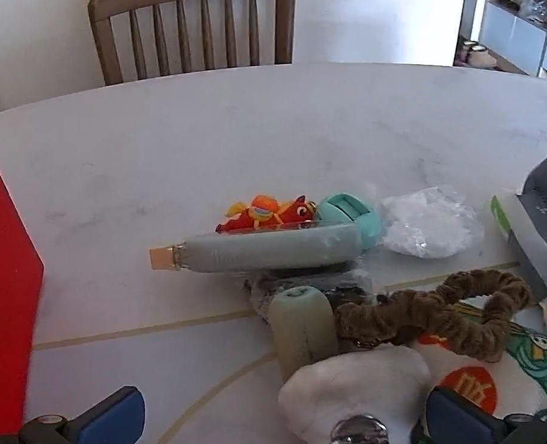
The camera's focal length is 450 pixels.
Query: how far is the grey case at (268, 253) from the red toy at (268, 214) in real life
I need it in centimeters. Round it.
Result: 6
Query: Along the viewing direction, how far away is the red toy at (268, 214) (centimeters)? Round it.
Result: 25
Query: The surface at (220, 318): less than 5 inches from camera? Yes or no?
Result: no
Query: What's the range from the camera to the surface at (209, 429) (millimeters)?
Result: 168
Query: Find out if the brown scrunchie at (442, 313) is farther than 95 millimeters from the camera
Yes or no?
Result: yes
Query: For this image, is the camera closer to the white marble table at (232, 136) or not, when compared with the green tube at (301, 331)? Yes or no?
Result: no
